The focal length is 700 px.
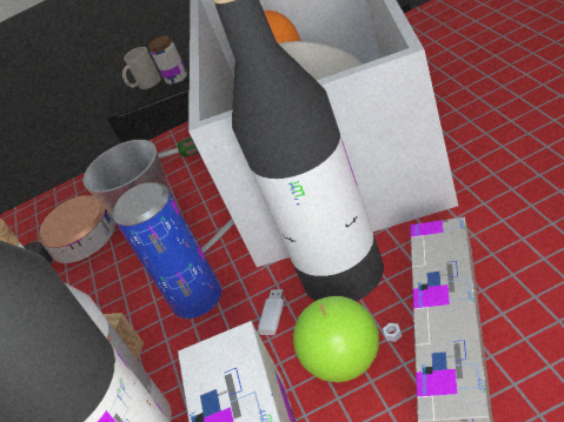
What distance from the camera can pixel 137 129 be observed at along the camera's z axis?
1.91 metres

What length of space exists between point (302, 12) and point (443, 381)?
19.75 inches

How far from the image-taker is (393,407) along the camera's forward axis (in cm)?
52.4

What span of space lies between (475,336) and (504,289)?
0.09 metres

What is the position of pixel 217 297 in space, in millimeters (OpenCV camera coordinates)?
(-62, 82, 656)

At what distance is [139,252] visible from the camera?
0.60m

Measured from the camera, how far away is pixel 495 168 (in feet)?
2.23

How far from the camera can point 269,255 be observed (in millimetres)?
675

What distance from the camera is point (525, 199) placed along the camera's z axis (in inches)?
25.11

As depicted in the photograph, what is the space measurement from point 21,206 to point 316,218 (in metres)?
0.53

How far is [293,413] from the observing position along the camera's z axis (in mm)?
547

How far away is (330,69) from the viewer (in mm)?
743

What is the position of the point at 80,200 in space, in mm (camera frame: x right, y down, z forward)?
(-238, -13, 812)

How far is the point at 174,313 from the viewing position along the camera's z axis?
66.1 cm

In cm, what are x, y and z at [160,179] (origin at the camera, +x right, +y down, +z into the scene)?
(-12.9, -3.4, 73.7)
